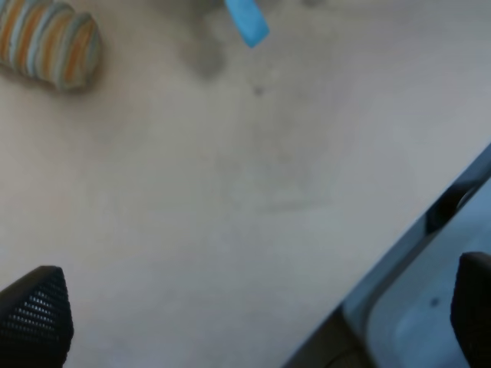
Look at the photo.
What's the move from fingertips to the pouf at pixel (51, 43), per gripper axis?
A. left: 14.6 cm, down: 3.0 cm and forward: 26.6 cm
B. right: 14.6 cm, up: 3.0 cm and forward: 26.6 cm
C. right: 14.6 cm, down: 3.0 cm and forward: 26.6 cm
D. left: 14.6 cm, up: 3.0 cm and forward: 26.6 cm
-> D.
